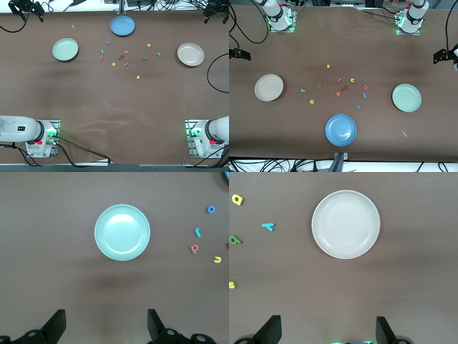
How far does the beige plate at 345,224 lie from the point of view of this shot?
0.490 meters.
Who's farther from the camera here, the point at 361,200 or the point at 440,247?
The point at 440,247.
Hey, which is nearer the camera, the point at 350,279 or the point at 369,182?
The point at 369,182.
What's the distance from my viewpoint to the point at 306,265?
0.533 meters.
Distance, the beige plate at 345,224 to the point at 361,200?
0.080 meters.
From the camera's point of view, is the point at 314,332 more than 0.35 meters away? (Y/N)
Y.
